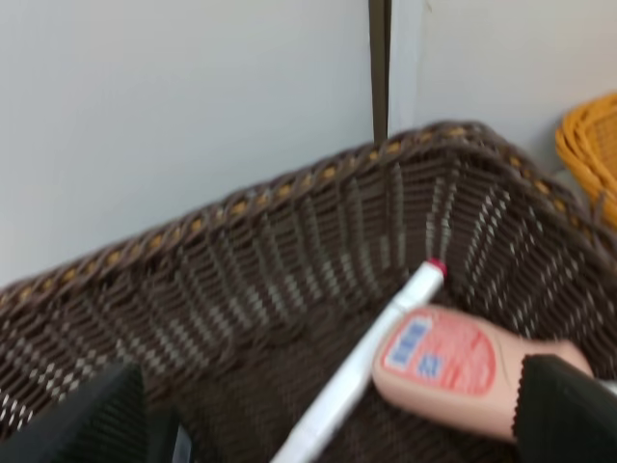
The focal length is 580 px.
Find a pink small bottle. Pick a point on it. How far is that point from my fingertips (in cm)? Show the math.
Where the fingertips would meet: pixel (329, 377), depth ~ 12.4 cm
Pink small bottle: pixel (453, 367), depth ~ 26.1 cm
Forward = object depth - fingertip depth = 26.1 - 12.4 = 13.7 cm
Right of the fingertips ~ 5.9 cm
Down from the fingertips ~ 2.8 cm
Straight-line distance = sqrt(forward**2 + right**2 + down**2) = sqrt(13.7**2 + 5.9**2 + 2.8**2) = 15.2 cm
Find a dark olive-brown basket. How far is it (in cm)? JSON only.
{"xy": [288, 241], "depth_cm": 29.5}
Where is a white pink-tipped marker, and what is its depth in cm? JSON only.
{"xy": [366, 367], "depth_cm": 29.2}
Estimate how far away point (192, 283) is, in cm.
29.0
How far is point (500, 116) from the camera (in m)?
0.32
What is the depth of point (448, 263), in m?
0.33
